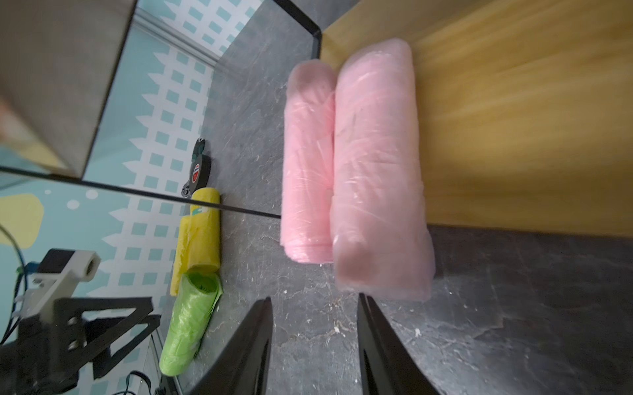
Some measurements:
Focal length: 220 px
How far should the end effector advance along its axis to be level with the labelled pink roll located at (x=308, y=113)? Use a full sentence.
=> The labelled pink roll located at (x=308, y=113) lies ahead of the gripper tips, along the gripper axis, by 106 mm.
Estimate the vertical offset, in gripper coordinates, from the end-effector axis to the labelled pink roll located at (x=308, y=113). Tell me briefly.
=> Shift 63 mm up.
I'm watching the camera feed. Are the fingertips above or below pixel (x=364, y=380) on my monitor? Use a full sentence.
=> In the photo, the fingertips are above pixel (x=364, y=380).
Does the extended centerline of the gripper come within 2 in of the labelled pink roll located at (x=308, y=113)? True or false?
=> False.
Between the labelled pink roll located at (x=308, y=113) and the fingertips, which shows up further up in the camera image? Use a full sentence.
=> In the camera image, the labelled pink roll located at (x=308, y=113) appears further up.
